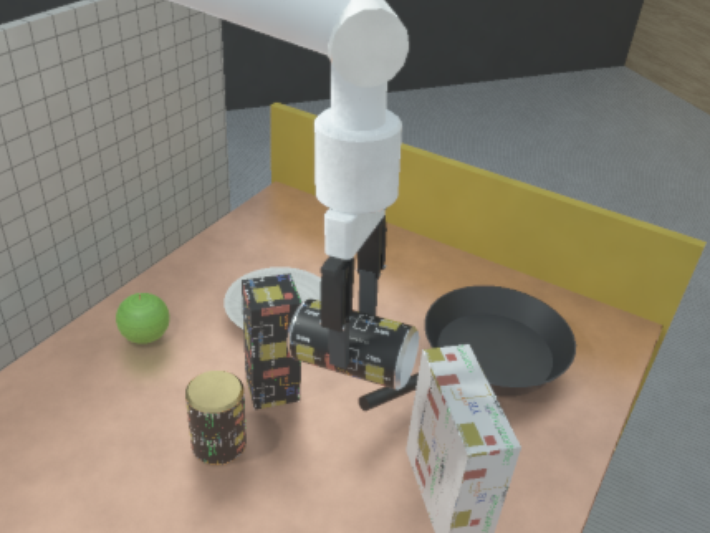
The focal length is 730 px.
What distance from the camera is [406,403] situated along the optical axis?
42.08 inches

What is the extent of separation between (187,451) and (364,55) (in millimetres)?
637

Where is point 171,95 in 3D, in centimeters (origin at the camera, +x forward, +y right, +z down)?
(140.0, -35.1, -32.7)

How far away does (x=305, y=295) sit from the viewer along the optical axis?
1.250 m

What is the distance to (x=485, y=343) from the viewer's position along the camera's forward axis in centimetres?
118.0

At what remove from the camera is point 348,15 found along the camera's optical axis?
522mm

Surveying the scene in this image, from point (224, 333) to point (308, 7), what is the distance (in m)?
0.730

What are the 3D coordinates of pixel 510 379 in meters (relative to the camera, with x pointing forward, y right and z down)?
(1.116, 0.241, 0.176)

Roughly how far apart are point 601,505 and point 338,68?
1.640m

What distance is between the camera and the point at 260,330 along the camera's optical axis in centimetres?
95.2

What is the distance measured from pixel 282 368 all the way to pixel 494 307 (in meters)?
0.418

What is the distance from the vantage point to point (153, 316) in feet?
3.599

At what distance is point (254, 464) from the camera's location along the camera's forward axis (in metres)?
0.963

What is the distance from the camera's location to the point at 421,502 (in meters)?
0.930

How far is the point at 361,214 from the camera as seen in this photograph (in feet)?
2.053

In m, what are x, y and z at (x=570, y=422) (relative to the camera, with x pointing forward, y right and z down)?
(1.057, 0.316, 0.230)
